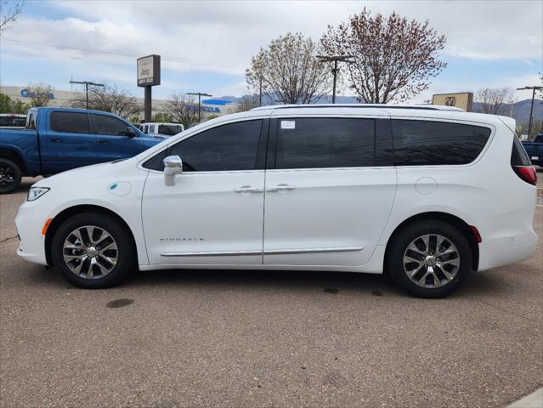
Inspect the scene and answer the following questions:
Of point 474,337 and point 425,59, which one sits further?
point 425,59

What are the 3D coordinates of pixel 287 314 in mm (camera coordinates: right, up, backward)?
(137, -931, -3844)

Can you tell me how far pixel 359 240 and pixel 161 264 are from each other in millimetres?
1885

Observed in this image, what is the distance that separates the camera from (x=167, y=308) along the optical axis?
3904mm

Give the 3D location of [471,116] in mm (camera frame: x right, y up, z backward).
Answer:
(1880, 828, -4277)

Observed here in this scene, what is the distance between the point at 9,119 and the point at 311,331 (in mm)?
21155

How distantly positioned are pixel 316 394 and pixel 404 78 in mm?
24557

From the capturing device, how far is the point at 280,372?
2902 millimetres

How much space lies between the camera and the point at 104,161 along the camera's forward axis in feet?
36.4

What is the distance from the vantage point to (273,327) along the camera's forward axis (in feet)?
11.7

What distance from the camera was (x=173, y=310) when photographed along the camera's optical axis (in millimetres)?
3871

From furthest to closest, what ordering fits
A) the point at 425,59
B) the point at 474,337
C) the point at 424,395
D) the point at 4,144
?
the point at 425,59
the point at 4,144
the point at 474,337
the point at 424,395

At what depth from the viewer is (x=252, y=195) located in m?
4.16

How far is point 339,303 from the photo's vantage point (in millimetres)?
4121

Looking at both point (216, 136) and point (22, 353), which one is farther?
point (216, 136)

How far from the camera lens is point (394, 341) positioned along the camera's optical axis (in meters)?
3.37

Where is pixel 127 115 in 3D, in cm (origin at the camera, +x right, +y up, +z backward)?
(-1879, 1162, -5944)

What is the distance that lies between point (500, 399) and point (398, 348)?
74 centimetres

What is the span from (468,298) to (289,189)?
6.56ft

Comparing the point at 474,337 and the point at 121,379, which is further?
the point at 474,337

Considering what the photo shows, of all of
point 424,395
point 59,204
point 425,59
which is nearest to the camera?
point 424,395

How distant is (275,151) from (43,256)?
7.95 ft

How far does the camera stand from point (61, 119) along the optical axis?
10.5 m
